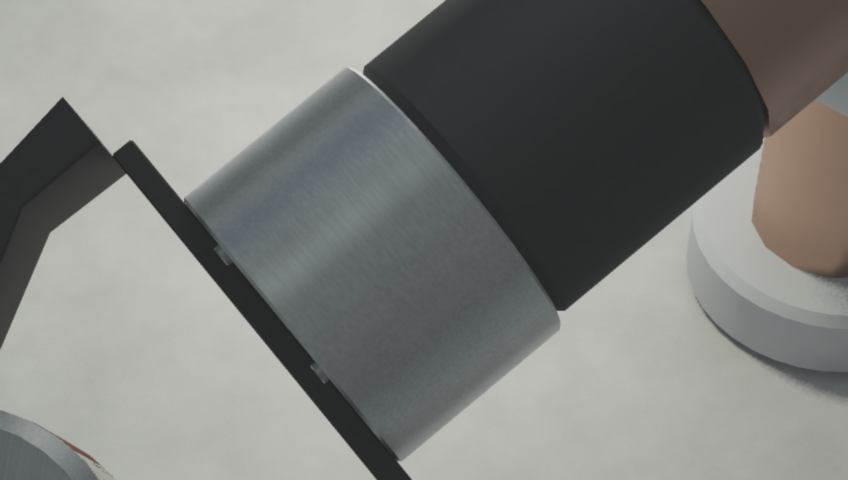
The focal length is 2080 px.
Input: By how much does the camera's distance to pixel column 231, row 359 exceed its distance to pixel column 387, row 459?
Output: 433 mm.
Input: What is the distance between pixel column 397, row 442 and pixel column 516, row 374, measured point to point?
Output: 432 mm.
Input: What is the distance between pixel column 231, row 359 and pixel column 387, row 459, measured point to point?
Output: 439 mm.
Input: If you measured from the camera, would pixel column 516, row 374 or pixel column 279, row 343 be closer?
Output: Pixel column 279, row 343.
